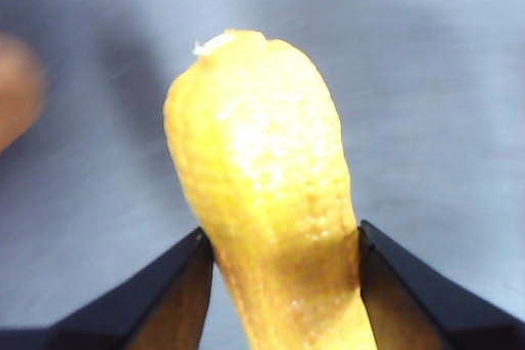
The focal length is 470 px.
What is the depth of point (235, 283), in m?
0.163
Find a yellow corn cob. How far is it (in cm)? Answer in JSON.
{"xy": [252, 123], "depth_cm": 14.6}
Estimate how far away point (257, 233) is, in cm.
15.3
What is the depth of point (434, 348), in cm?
12.1
